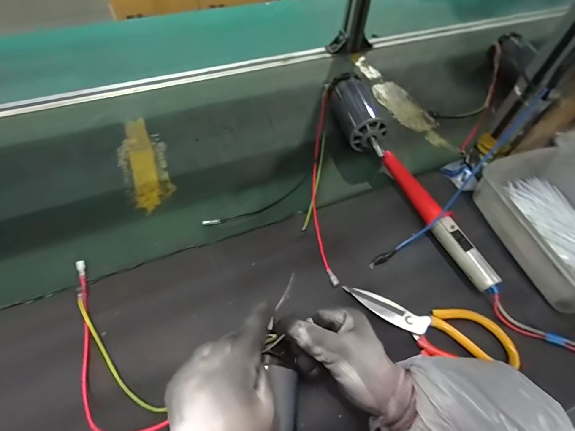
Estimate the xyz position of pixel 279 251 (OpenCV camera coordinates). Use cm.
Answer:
(-1.1, 4.9, 43.7)

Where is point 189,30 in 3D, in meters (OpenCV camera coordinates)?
(-0.290, -0.547, 0.936)

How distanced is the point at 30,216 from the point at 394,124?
2.074 ft

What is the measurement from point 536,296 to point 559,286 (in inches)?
1.57

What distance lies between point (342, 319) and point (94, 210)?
0.460m

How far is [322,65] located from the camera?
2.373 ft

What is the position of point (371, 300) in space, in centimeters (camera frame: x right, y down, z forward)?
(10.6, 10.7, 39.9)

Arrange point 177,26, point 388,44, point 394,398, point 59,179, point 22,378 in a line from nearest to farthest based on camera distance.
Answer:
point 394,398
point 22,378
point 59,179
point 388,44
point 177,26

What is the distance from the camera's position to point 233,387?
0.711ft

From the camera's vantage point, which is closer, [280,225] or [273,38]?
[280,225]

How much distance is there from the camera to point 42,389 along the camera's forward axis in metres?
0.405

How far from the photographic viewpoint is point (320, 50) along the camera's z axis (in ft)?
2.488

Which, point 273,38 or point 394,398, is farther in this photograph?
point 273,38

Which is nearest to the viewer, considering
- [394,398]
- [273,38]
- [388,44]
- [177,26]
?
[394,398]

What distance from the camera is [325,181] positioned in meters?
0.524

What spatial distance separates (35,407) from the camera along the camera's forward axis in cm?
39.0

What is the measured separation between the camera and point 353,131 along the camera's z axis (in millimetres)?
527

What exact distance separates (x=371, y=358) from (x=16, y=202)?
525 mm

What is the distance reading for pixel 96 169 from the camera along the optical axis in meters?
0.554

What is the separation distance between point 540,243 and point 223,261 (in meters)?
0.400

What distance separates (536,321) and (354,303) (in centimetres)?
23.7

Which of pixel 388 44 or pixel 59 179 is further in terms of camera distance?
pixel 388 44

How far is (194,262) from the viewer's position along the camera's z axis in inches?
16.40
